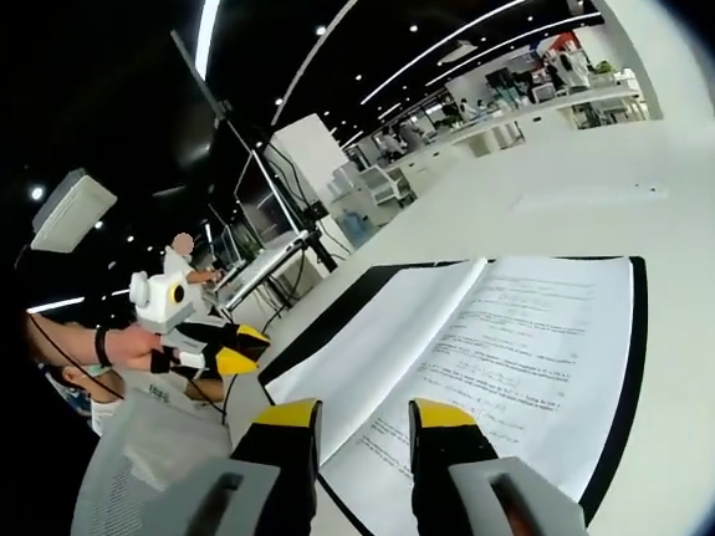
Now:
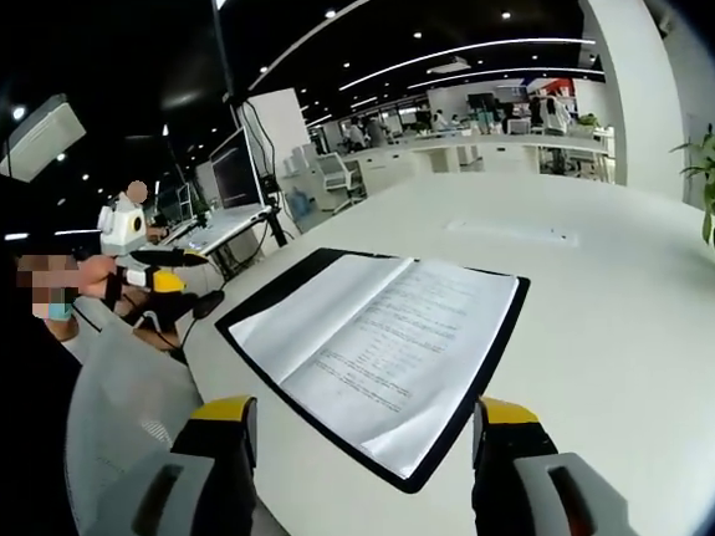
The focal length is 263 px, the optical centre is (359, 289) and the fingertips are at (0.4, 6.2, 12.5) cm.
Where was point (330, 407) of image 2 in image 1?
[384, 511]
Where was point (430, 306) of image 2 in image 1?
[527, 329]
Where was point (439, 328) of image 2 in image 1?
[547, 365]
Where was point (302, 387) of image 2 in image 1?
[348, 473]
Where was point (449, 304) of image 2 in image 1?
[551, 320]
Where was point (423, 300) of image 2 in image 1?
[514, 321]
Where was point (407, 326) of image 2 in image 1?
[499, 368]
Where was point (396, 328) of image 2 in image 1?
[483, 375]
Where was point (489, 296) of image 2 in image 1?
[601, 294]
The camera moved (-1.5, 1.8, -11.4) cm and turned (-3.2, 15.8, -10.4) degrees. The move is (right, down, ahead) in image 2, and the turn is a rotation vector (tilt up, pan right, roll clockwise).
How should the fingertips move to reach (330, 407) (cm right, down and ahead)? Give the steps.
In image 1: (384, 511)
Lens distortion: too large to triangulate
Depth by eye ~ 24.4 cm
Right of the camera ~ -3.0 cm
Down from the camera ~ 11.8 cm
From the fingertips = (right, down, depth) - fingertips = (-3.0, 11.8, 24.4) - (0.4, 6.2, 12.5) = (-3.4, 5.6, 11.9) cm
Would the fingertips close on that exact spot? no
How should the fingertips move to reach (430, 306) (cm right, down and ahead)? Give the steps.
In image 1: (527, 329)
Lens distortion: too large to triangulate
Depth by eye ~ 33.2 cm
Right of the camera ~ 9.2 cm
Down from the camera ~ 2.2 cm
From the fingertips = (right, down, depth) - fingertips = (9.2, 2.2, 33.2) - (0.4, 6.2, 12.5) = (8.8, -4.0, 20.7) cm
Would the fingertips close on that exact spot? no
